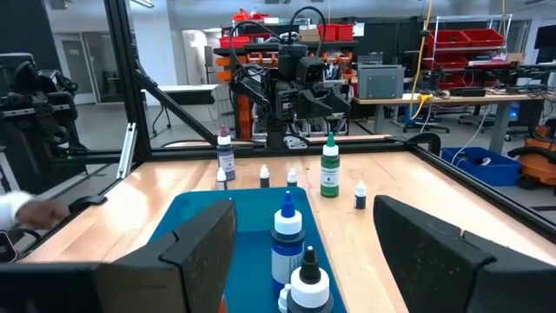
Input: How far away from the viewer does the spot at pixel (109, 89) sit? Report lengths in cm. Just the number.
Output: 442.9
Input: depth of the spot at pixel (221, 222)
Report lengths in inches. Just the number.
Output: 3.3
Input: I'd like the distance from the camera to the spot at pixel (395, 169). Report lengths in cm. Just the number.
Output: 65.8
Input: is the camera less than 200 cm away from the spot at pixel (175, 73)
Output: No
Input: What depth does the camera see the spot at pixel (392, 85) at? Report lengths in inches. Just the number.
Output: 86.2
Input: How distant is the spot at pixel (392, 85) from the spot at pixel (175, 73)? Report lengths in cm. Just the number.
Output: 344.9
